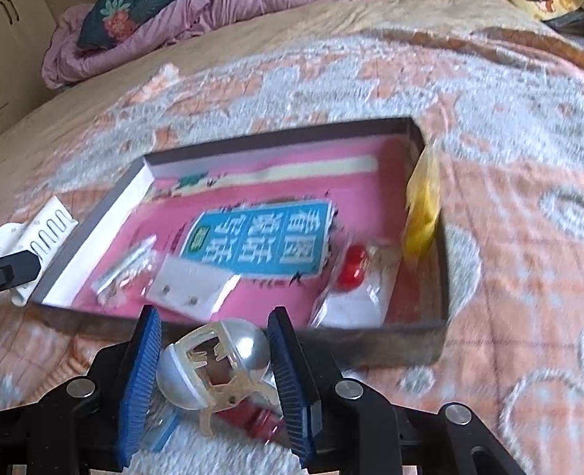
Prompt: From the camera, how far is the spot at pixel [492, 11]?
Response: 72.2 centimeters

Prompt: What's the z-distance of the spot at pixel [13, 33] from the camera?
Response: 180.6 centimeters

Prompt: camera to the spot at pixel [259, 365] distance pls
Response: 10.2 centimeters

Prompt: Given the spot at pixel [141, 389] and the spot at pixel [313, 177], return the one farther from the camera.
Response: the spot at pixel [313, 177]

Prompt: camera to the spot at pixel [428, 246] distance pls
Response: 22.1 centimeters

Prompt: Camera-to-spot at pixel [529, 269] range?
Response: 21.1 centimeters

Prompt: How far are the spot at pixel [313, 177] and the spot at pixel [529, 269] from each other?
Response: 21.0 centimeters

